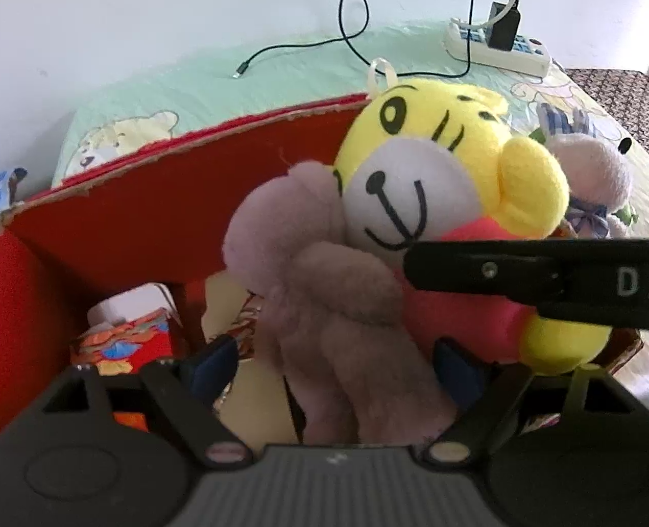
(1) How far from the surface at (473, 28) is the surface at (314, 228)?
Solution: Approximately 51.0 cm.
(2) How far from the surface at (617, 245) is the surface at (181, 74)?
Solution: Approximately 55.8 cm.
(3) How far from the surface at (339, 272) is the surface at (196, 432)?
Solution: Approximately 9.8 cm.
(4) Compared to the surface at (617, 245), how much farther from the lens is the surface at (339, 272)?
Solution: Approximately 9.4 cm.
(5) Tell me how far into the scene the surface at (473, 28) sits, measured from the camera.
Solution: Approximately 47.0 cm.
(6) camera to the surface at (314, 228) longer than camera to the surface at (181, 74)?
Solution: No.
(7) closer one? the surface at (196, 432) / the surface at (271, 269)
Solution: The surface at (196, 432).
